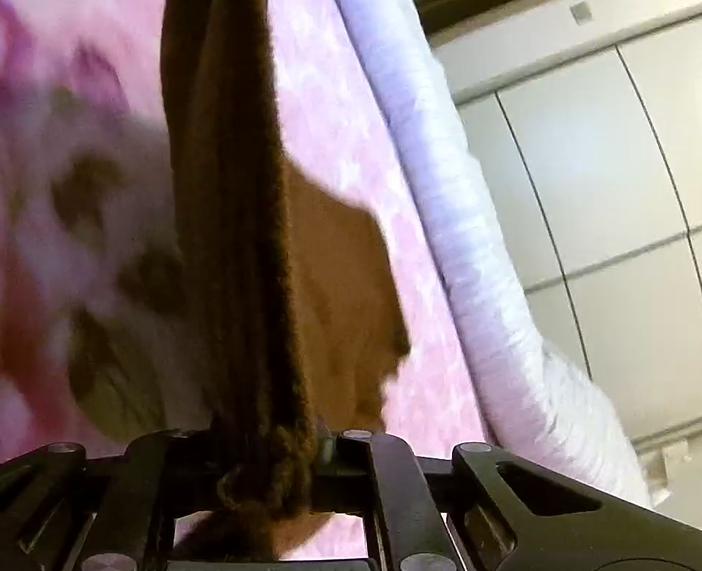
1. depth check: the spot at (x=158, y=168) vs the spot at (x=651, y=116), which is farther
the spot at (x=651, y=116)
2. Work out how far the spot at (x=679, y=5) is from the spot at (x=80, y=150).
around 249.4 cm
3. Give me the range from the camera to the spot at (x=80, y=150).
around 21.7 cm
4. How far is the spot at (x=679, y=5) from me, looking through this camera?
around 178.8 cm
